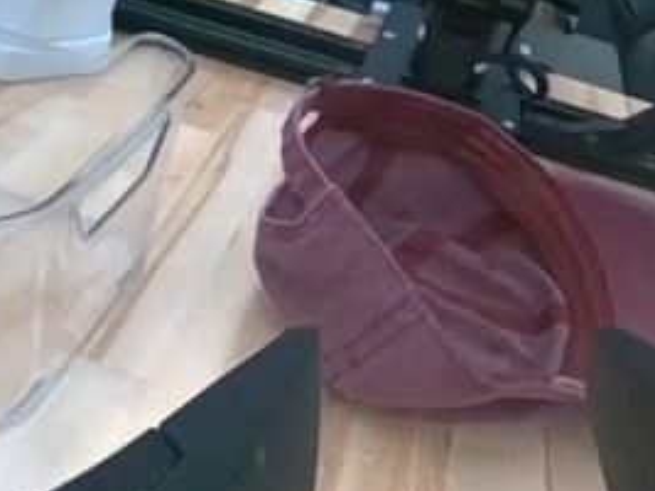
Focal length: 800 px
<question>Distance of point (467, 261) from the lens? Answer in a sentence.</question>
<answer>From the lens, point (467, 261) is about 17.8 inches away.</answer>
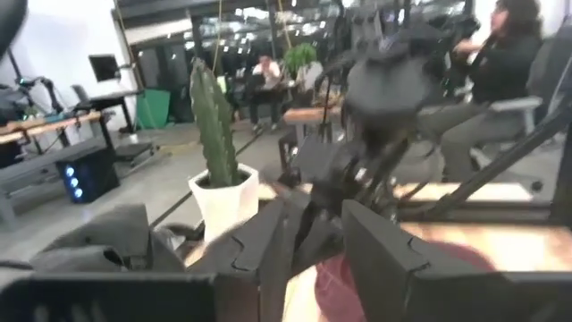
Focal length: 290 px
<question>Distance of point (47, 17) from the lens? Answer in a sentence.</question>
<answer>From the lens, point (47, 17) is about 148.7 inches away.</answer>
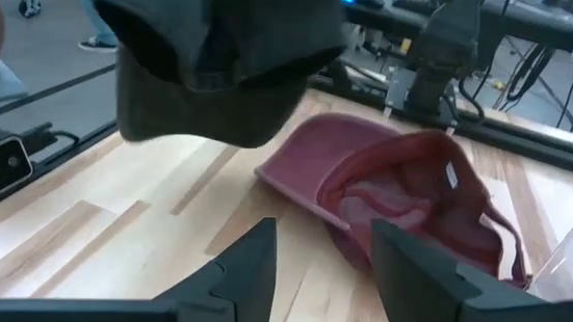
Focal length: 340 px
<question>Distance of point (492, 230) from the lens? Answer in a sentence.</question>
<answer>From the lens, point (492, 230) is about 13.0 inches away.</answer>
